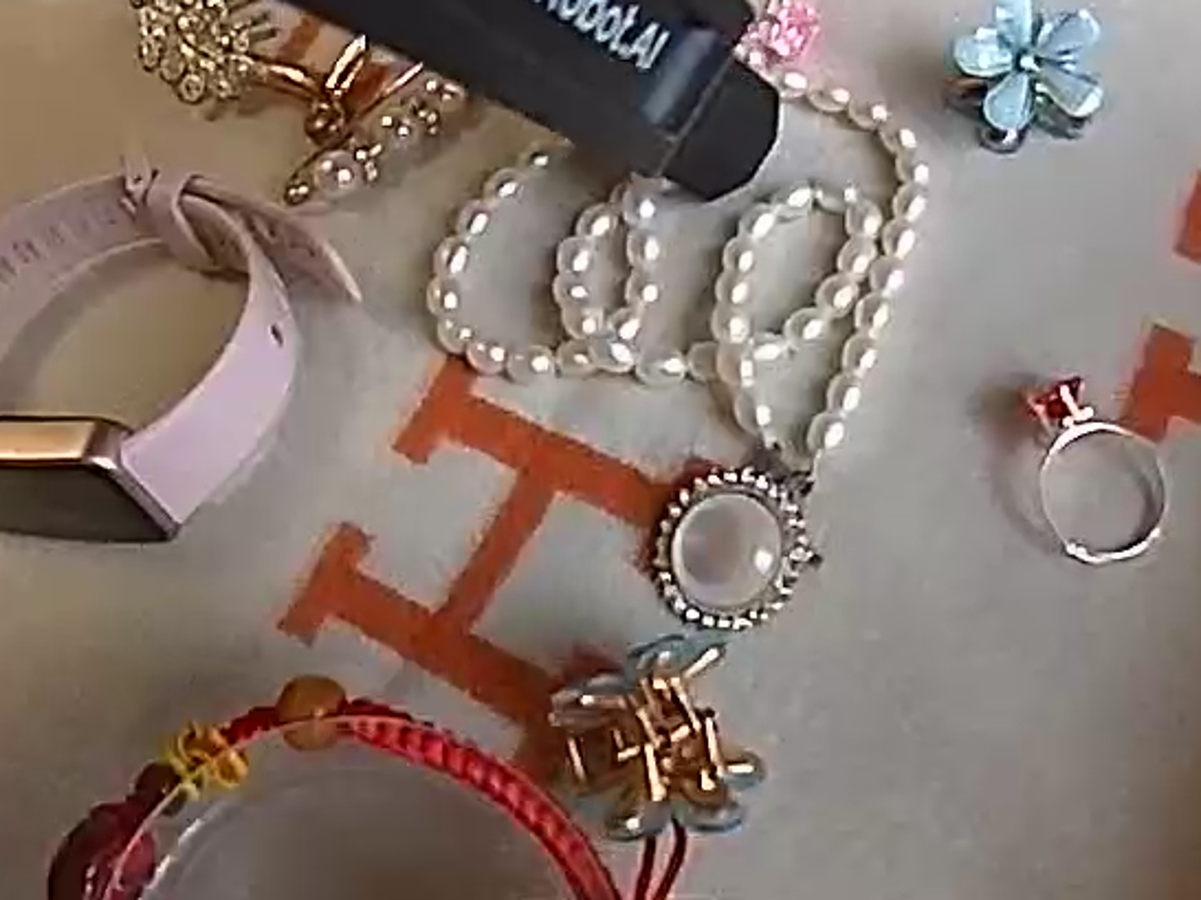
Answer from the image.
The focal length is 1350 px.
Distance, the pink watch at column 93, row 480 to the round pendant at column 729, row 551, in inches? Just about 3.3 inches.
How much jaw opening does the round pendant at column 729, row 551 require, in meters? About 0.019 meters across.
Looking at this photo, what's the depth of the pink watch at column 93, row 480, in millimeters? Close to 168 millimeters.
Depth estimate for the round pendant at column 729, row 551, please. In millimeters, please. Close to 161 millimeters.
